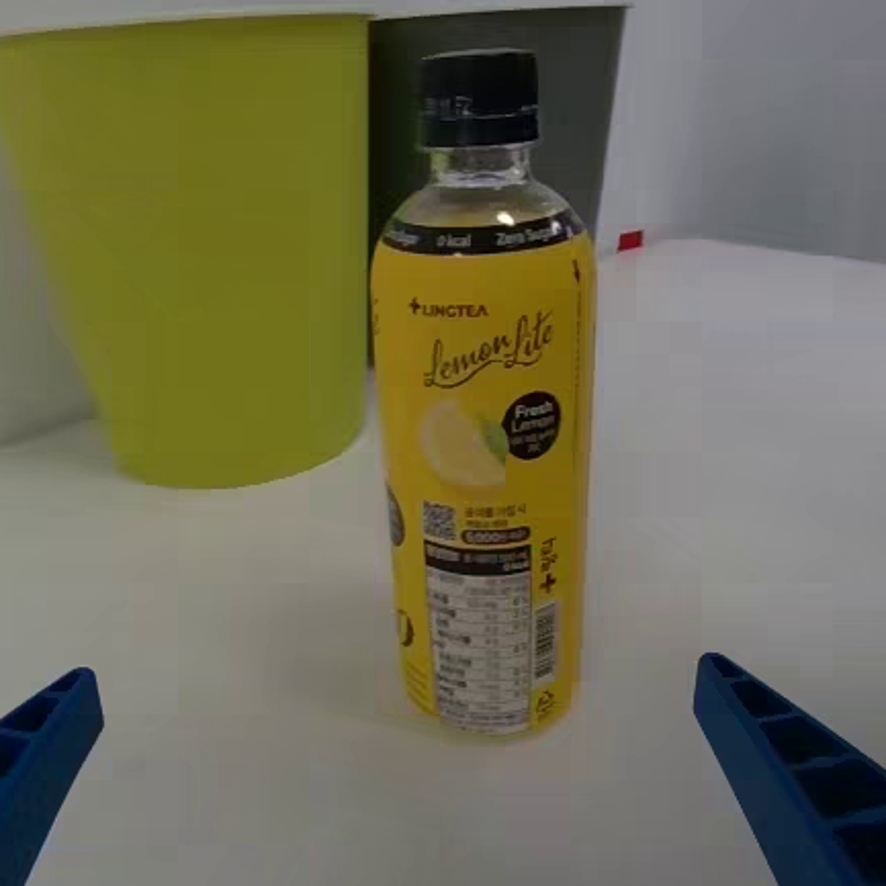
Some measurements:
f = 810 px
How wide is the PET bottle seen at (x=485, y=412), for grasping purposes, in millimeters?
It measures about 60 mm.
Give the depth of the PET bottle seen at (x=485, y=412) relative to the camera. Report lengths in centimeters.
21.3 cm.
